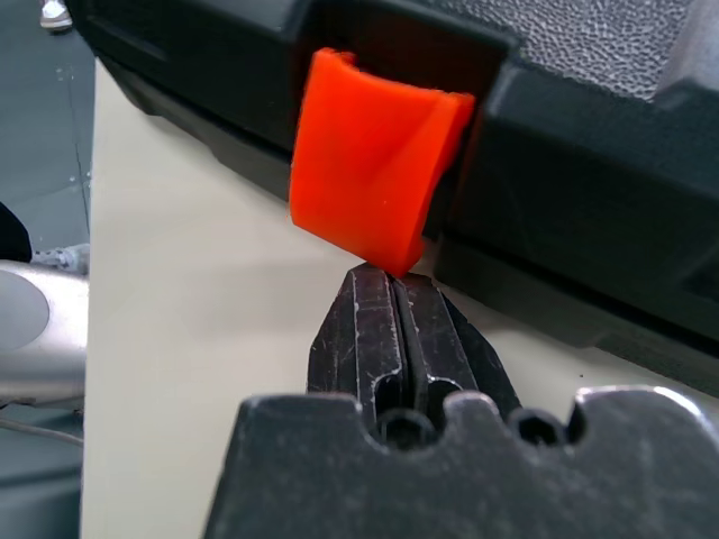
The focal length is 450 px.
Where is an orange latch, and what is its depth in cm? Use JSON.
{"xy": [378, 139], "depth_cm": 7.4}
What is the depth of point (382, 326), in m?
0.07
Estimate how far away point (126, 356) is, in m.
0.11
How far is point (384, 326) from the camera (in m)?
0.07
